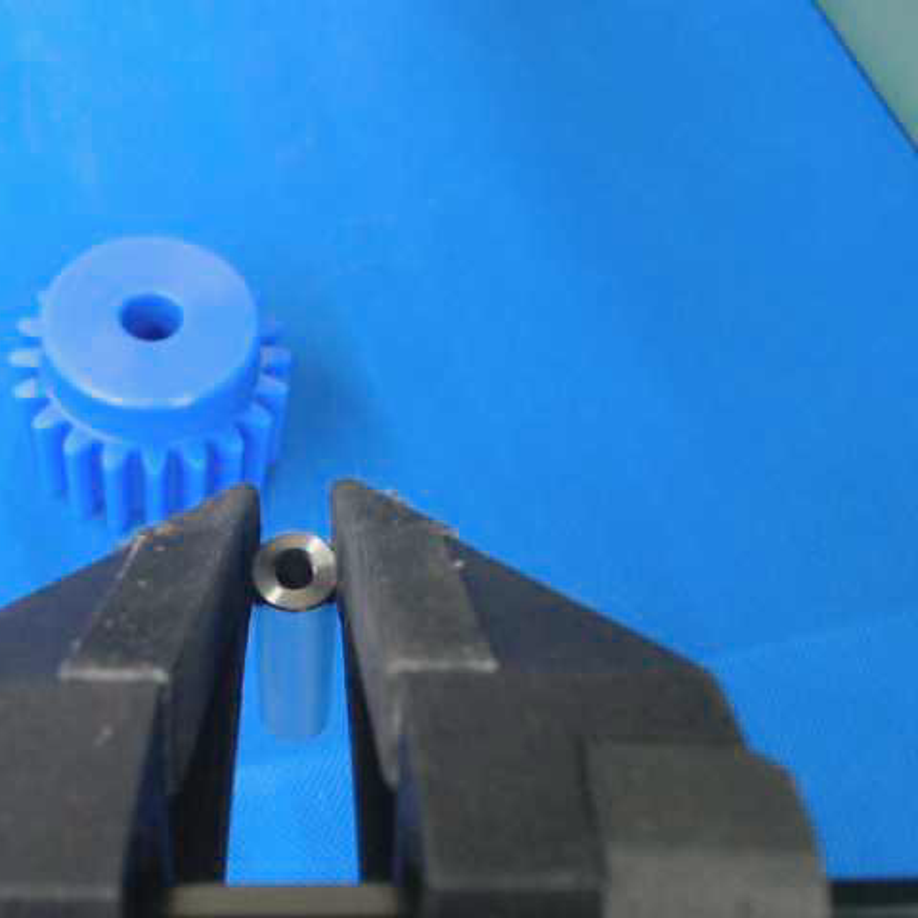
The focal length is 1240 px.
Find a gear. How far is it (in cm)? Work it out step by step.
Location: (150, 391)
Endpoints: (28, 418), (277, 329)
Size in pixels = sqrt((277 - 28)^2 + (418 - 329)^2) = 264 px
Physical size: about 6.1 cm
Distance from the camera = focal length * physical size / size in pixels = 1240 * 6.1 / 264 = 28.7 cm
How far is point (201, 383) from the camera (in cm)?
26.7
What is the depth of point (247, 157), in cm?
36.7
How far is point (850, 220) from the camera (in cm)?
37.9
